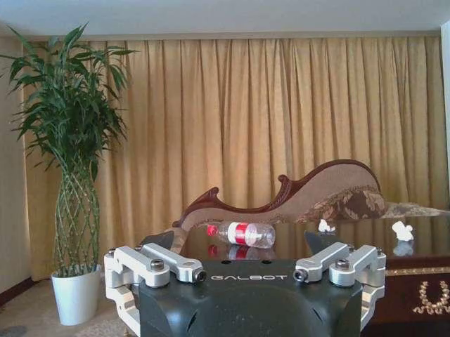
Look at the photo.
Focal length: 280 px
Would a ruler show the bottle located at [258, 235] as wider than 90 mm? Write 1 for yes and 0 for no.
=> 0
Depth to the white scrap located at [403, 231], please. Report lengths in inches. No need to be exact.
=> I'd say 29 in.
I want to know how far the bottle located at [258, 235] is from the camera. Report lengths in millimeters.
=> It's roughly 722 mm from the lens.
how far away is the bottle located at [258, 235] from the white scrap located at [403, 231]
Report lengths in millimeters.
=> My estimate is 396 mm.
